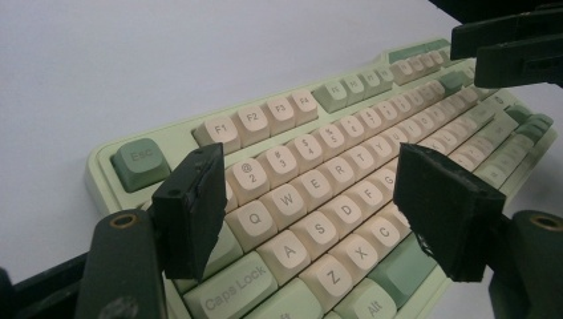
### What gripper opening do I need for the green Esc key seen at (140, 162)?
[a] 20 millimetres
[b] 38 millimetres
[a] 20 millimetres

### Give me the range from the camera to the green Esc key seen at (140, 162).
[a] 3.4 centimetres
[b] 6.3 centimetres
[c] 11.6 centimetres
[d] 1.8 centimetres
[c] 11.6 centimetres

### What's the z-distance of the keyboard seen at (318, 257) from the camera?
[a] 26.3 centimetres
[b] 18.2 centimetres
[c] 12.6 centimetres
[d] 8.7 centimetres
[c] 12.6 centimetres

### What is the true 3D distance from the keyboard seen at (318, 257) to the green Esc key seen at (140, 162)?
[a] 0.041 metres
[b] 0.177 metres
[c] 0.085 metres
[c] 0.085 metres

